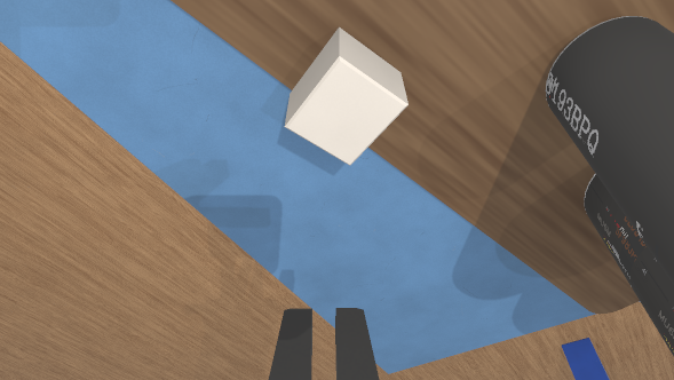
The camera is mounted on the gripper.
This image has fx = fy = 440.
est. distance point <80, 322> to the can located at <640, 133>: 1.66m
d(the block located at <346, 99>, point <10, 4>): 0.15m
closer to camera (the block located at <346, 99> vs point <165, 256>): the block located at <346, 99>
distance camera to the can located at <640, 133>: 0.14m
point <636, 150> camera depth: 0.14m
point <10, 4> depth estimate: 0.19m
